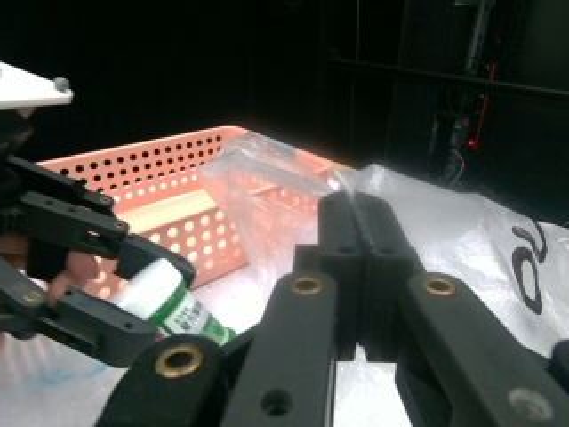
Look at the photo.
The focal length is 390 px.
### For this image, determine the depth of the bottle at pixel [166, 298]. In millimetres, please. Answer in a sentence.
The camera sees the bottle at pixel [166, 298] at a depth of 171 mm.

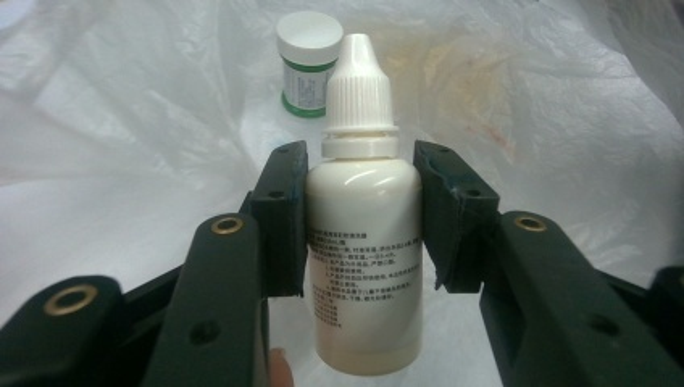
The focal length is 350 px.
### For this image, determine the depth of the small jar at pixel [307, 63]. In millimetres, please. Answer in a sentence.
The camera sees the small jar at pixel [307, 63] at a depth of 206 mm.

